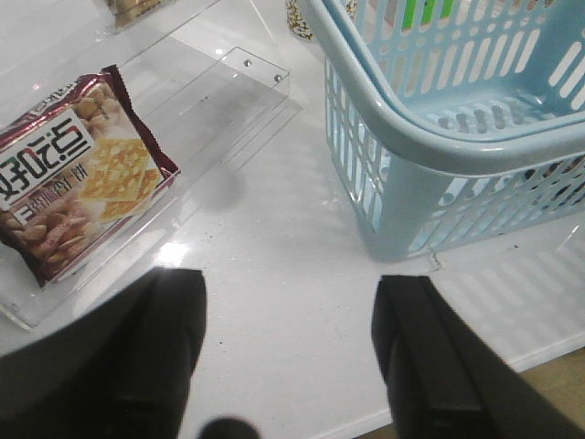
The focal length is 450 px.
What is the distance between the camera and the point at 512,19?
0.44 meters

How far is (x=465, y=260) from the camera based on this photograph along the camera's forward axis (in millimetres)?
400

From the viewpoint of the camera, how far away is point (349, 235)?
0.41 meters

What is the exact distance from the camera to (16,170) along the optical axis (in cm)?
31.3

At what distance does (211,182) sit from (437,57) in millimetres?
259

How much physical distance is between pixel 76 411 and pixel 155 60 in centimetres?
55.1

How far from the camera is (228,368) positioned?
0.34 metres

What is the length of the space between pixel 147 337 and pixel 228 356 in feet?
0.91

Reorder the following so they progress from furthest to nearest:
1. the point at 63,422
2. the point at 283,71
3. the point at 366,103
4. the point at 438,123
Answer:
1. the point at 283,71
2. the point at 438,123
3. the point at 366,103
4. the point at 63,422

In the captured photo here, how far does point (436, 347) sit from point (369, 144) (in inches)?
9.99

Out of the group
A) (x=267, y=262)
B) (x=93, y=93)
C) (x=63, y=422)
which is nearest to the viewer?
(x=63, y=422)

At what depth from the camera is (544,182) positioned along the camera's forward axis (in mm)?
332

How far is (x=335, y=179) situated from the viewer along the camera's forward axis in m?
0.45

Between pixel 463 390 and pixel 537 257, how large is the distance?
14.92 inches

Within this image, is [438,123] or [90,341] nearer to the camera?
[90,341]

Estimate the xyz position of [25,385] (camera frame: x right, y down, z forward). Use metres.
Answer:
(-0.039, 0.027, 0.066)

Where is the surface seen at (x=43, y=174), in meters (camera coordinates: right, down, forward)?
(-0.181, -0.018, 0.328)

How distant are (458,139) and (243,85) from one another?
0.35 metres

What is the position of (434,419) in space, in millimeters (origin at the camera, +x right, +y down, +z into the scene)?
(23, 35, 72)

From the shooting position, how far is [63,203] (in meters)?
0.35

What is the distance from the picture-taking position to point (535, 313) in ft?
1.22

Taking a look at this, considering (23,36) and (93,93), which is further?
(23,36)

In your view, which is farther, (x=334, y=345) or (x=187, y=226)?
(x=187, y=226)
